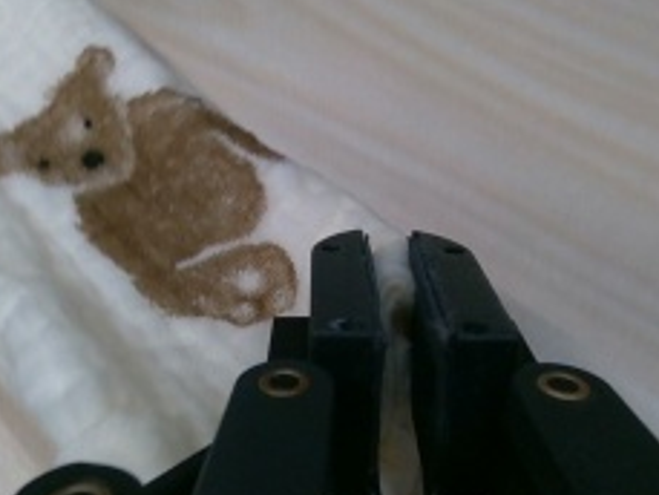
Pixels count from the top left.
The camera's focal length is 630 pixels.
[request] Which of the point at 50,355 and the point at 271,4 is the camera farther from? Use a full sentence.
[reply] Checking the point at 50,355 against the point at 271,4, the farther from the camera turns out to be the point at 271,4.
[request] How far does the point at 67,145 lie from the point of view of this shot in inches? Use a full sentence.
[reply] Seen from the camera, the point at 67,145 lies at a depth of 5.5 inches.
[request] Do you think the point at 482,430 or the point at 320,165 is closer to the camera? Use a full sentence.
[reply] Measured from the camera, the closer of the point at 482,430 and the point at 320,165 is the point at 482,430.
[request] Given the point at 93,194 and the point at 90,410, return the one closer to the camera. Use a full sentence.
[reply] The point at 93,194 and the point at 90,410 differ in depth, and the closer of them is the point at 90,410.
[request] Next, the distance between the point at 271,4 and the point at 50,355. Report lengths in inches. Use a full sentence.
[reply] The actual distance between the point at 271,4 and the point at 50,355 is close to 4.4 inches.
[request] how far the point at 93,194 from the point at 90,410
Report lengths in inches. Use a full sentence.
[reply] The point at 93,194 and the point at 90,410 sit about 2.0 inches from each other.
